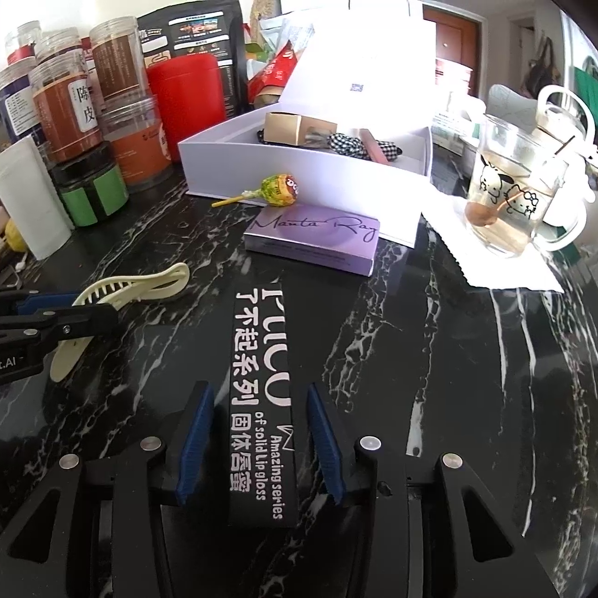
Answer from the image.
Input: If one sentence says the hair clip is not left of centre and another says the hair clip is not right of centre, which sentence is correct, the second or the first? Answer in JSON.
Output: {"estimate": "the second"}
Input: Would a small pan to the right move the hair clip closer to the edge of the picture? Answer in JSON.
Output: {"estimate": "yes"}
